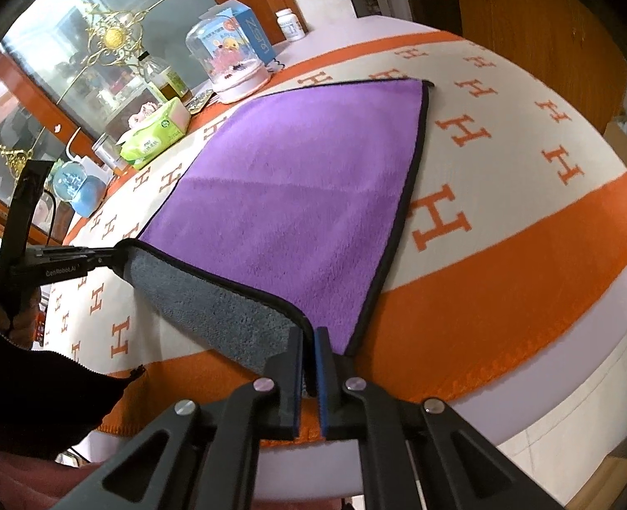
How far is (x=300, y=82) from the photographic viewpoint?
33.9 centimetres

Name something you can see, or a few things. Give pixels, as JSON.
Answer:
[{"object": "glass cabinet", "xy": [57, 85]}]

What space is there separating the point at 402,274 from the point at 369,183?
8.1cm

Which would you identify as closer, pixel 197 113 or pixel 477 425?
pixel 477 425

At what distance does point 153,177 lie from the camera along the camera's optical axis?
1.192 feet

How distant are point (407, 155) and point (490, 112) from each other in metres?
0.139

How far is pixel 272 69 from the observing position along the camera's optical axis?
42.3cm

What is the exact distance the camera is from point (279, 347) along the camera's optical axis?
12.9cm

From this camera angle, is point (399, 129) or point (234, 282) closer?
point (234, 282)

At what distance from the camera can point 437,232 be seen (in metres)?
0.167

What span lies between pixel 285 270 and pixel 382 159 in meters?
0.126

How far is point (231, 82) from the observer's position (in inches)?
13.83

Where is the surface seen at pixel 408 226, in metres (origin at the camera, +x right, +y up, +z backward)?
(0.070, 0.021, -0.177)

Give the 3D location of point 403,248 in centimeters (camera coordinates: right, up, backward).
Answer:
(6.3, 0.5, -17.1)

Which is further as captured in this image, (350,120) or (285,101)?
(285,101)

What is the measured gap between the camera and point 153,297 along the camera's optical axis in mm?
201

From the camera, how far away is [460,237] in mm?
160

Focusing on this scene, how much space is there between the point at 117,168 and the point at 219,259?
458 mm
